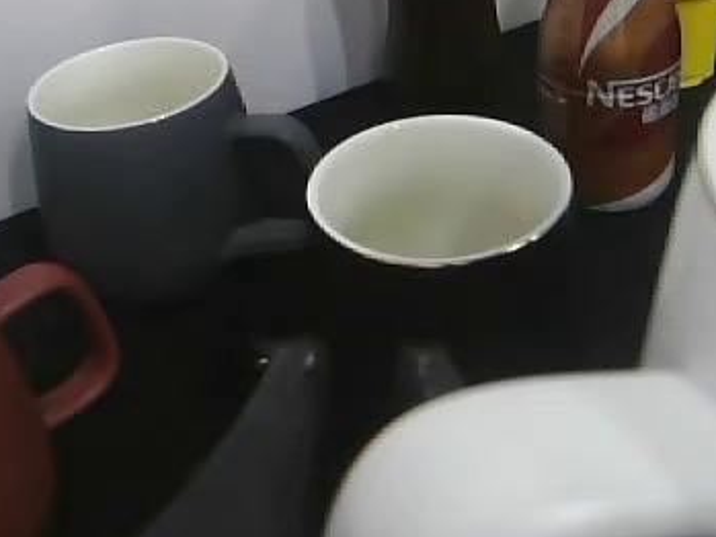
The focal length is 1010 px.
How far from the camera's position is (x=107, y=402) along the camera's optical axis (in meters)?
0.345

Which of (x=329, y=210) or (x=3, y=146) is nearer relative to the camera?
(x=329, y=210)

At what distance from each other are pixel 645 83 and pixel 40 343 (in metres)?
0.246

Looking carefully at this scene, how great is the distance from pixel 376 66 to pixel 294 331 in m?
0.220

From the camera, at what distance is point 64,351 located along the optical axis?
36.0 centimetres

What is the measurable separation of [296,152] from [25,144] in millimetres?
142

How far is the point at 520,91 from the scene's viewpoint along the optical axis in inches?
19.31

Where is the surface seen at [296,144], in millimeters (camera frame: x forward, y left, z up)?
(364, 22, 45)

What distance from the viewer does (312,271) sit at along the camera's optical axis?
305mm

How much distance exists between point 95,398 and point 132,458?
0.077ft

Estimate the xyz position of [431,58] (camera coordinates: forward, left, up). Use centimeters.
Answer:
(46.4, -3.5, 9.8)

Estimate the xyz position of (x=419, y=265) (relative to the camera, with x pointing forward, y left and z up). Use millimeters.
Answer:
(273, -17, 1)

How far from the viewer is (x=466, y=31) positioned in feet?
1.497

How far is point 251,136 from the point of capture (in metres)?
0.368

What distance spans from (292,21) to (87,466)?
0.241 metres

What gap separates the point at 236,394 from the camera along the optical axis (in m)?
0.342

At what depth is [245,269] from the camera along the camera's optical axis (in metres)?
0.318

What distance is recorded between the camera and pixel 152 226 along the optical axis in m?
0.364

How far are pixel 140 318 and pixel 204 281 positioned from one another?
2.7 cm
